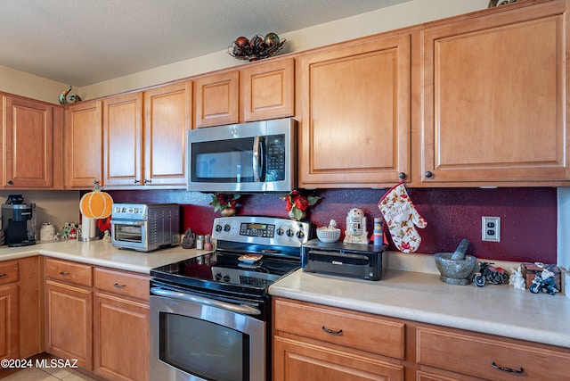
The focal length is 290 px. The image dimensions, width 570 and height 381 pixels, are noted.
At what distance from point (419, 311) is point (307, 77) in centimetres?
128

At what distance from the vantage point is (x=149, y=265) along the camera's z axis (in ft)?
5.85

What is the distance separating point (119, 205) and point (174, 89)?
101 cm

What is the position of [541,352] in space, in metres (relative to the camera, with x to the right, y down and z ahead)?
(0.84, 0.53, 0.94)

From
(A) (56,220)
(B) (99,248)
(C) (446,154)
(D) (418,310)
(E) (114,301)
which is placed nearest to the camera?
(D) (418,310)

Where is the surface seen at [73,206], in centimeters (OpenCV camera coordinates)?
(-224, 17, 304)

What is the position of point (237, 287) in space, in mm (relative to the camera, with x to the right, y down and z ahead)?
(-232, 472, 1391)

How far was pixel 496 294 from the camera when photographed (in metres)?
1.28

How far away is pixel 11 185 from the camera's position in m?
2.35

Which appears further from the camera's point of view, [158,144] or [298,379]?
[158,144]

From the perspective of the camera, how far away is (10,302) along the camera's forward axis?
2105mm

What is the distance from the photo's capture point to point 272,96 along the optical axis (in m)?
1.71

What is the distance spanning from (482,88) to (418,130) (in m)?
0.30

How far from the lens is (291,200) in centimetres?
191

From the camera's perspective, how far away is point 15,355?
213cm

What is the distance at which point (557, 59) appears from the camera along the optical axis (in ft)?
3.75

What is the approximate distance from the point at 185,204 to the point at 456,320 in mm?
2076

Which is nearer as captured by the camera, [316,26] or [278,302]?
[278,302]

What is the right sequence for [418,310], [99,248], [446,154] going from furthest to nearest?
[99,248], [446,154], [418,310]

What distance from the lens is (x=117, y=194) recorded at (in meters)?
2.84

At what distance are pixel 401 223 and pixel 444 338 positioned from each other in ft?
1.86

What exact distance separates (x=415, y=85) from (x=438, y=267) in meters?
0.91

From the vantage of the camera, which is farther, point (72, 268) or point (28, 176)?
point (28, 176)
